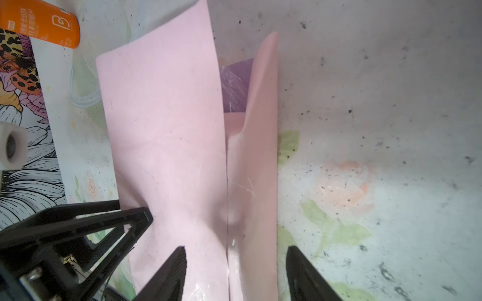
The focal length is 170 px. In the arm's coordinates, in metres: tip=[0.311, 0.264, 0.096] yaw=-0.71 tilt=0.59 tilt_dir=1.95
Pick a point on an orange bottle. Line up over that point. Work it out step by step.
Orange bottle: at (39, 23)
Going straight down, the gripper lands at: (237, 252)
Gap right in the picture ≈ -0.360 m
Gap up in the picture ≈ 0.205 m
Picture right, in the arm's axes = (cos(yaw), sin(yaw)) = (cos(-0.71), sin(-0.71)) = (0.758, -0.652)
Picture up, in the arm's axes = (-sin(yaw), cos(yaw)) = (0.652, 0.758)
Move = gap right × picture right + gap up × picture up = -0.360 × (0.758, -0.652) + 0.205 × (0.652, 0.758) = (-0.139, 0.390) m
New position = tip + move = (0.311, 0.264) + (-0.139, 0.390) = (0.172, 0.654) m
Length of the move = √((-0.139)² + 0.390²) = 0.414 m
Already lined up (within 0.02 m)? 0.414 ≥ 0.02, so no
